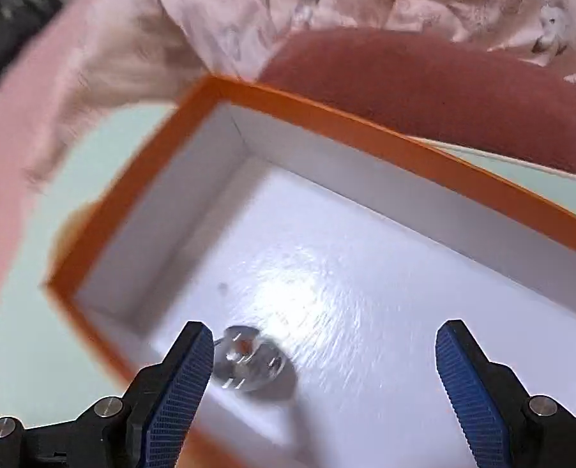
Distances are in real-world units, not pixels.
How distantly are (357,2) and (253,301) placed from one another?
39.2 cm

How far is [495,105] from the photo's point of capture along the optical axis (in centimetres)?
22.0

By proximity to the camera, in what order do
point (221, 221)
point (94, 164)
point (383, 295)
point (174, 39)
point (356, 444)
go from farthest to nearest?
point (174, 39)
point (94, 164)
point (221, 221)
point (383, 295)
point (356, 444)

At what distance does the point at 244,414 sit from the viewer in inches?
6.82

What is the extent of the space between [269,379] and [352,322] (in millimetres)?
47

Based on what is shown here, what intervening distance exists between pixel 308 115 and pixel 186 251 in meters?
0.104

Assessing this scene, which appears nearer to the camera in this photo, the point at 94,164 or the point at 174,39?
the point at 94,164

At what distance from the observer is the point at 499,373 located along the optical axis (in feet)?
0.261

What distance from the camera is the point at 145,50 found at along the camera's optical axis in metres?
0.301

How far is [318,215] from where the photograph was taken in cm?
20.8

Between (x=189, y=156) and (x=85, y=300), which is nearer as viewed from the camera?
(x=85, y=300)

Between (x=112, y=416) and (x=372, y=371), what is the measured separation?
12.4 centimetres

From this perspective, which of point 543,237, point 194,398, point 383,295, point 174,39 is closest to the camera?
point 194,398

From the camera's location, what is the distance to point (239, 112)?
0.644 ft

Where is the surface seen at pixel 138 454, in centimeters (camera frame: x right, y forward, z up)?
(-3.0, 6.5, -4.4)

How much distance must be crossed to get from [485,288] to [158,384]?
150 mm

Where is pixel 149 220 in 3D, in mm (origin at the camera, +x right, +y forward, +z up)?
(-69, 189, 6)

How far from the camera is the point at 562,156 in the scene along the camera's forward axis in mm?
196

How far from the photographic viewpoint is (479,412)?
7.5cm

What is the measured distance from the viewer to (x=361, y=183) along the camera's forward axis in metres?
0.186

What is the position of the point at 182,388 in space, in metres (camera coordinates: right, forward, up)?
(-0.027, 0.090, -0.038)

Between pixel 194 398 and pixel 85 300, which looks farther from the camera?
pixel 85 300

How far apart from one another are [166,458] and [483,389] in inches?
2.86
